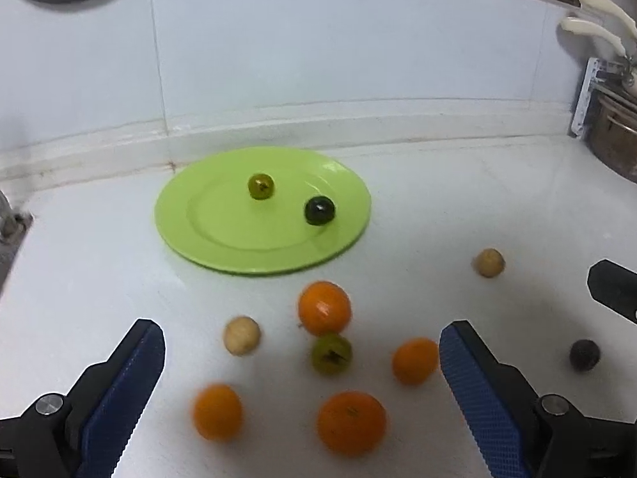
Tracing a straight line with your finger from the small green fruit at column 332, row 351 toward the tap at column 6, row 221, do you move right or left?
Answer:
left
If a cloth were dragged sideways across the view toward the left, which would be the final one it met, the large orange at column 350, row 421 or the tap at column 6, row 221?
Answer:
the tap
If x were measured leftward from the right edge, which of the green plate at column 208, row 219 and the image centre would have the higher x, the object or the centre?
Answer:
the object
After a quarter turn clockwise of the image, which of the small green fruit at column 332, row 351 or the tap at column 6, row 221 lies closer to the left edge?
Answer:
the small green fruit
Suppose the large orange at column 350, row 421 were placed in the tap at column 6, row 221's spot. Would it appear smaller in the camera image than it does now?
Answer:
yes
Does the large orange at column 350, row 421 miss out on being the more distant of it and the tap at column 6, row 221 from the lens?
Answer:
yes
